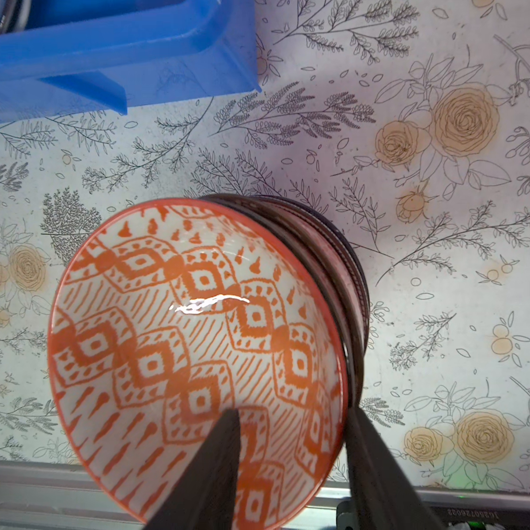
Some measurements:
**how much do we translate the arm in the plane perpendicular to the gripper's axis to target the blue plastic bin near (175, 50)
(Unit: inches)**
left by 1.7, then up by 4.1

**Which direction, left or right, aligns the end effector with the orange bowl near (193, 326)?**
left

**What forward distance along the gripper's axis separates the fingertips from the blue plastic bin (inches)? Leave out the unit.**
3.1

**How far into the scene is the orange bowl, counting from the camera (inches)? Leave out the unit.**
5.8

